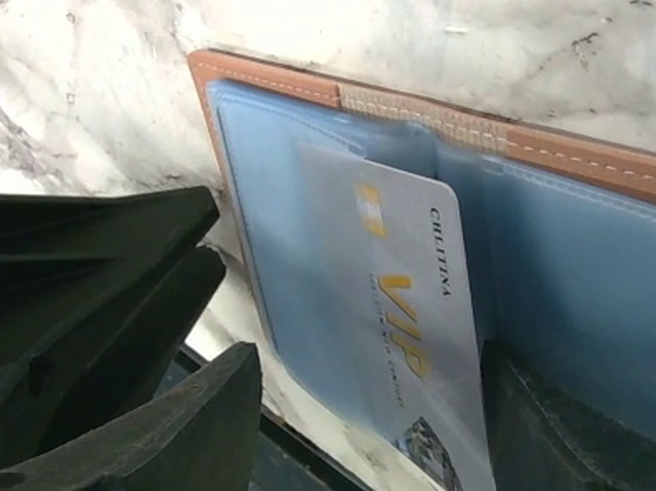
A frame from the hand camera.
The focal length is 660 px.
> Measure the surface at (x=615, y=175) to the surface at (x=177, y=440), straight line.
A: 2 in B: 6 in C: 3 in D: 1 in
C
> What's the distance to the surface at (x=268, y=117) from the camera position?
A: 3 in B: 6 in
B
> Is distance camera to the surface at (x=651, y=265) smaller than 9.6 in?
A: No B: Yes
B
> which one closer to camera, the surface at (x=615, y=175) or the surface at (x=85, y=44)?
A: the surface at (x=85, y=44) B: the surface at (x=615, y=175)
B
> The surface at (x=208, y=282) or the surface at (x=177, y=440): which one is farther away from the camera?
A: the surface at (x=177, y=440) B: the surface at (x=208, y=282)
B
